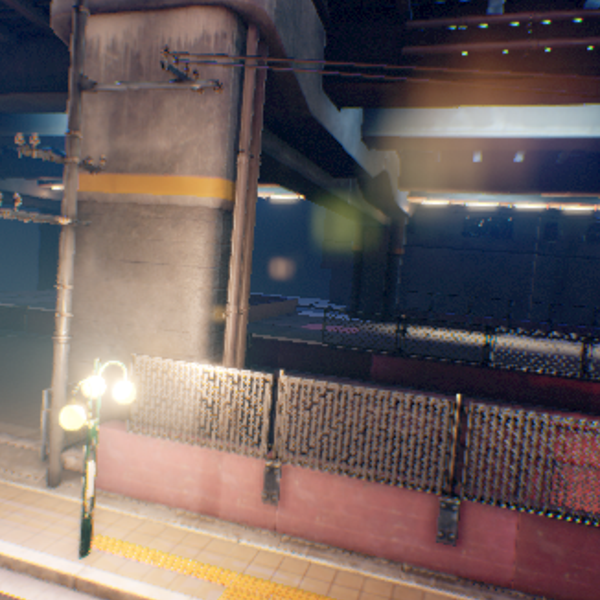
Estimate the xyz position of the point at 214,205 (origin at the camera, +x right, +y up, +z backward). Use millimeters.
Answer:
(-1505, 1630, -9987)

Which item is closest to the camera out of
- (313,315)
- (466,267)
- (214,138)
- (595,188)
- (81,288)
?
(214,138)

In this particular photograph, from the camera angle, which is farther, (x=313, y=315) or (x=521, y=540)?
(x=313, y=315)

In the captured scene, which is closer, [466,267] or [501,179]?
[501,179]

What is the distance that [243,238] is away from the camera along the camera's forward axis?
10803mm

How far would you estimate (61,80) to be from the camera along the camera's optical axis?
15.3 meters

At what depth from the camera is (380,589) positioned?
715cm

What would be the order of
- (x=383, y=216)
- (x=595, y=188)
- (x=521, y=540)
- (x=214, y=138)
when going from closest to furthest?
(x=521, y=540) → (x=214, y=138) → (x=595, y=188) → (x=383, y=216)

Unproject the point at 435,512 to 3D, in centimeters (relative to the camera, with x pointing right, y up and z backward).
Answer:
(167, -269, -768)

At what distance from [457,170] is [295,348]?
14.4 meters

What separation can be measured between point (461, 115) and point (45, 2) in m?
11.8

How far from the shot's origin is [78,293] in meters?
10.6

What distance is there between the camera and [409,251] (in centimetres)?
5061

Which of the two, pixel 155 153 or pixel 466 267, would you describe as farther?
pixel 466 267

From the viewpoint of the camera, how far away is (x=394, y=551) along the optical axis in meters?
7.83

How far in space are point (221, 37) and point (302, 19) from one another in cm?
256

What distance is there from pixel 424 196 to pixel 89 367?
1072 inches

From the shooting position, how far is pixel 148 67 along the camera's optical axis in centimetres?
1001

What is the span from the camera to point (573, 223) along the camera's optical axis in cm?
4941

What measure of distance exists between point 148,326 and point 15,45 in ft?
33.9

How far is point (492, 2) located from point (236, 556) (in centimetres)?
1108

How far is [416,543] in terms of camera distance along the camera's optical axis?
7.76 metres

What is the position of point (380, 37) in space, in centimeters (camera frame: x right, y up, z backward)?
(170, 578, -1313)
